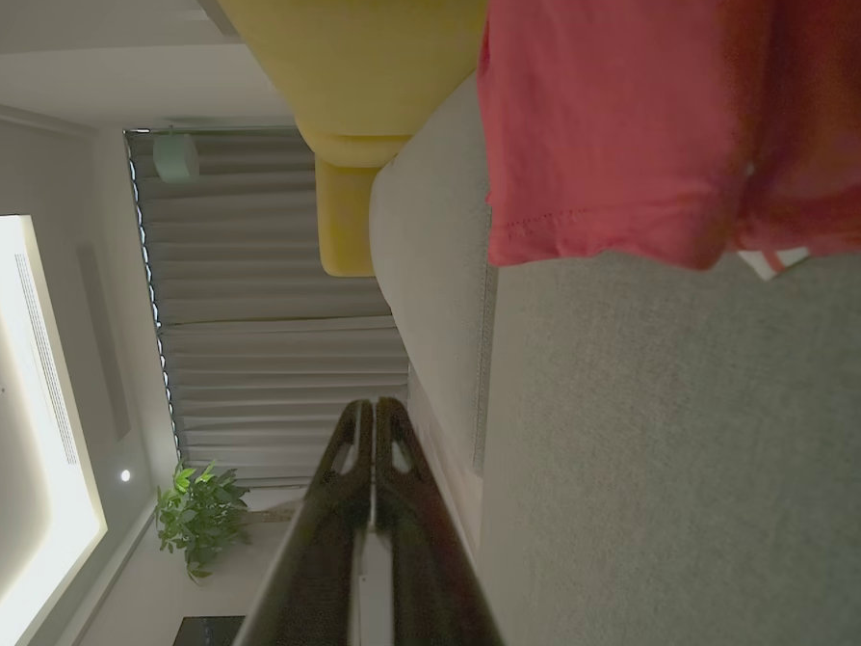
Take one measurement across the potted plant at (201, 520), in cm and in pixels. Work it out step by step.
Actual size ≈ 74.5 cm
Opposite edges: (199, 473), (205, 576)
Size in the image = √((205 - 199)² + (576 - 473)²) = 103 px
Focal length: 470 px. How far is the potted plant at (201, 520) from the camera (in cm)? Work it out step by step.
Depth = focal length × actual size / size in the image = 470 × 74.5 / 103 = 340.0 cm
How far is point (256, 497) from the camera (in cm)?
421.4
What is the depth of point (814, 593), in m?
0.12
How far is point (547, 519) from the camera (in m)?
0.27
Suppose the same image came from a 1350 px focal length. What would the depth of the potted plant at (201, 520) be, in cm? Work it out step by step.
Depth = focal length × actual size / size in the image = 1350 × 74.5 / 103 = 976.5 cm
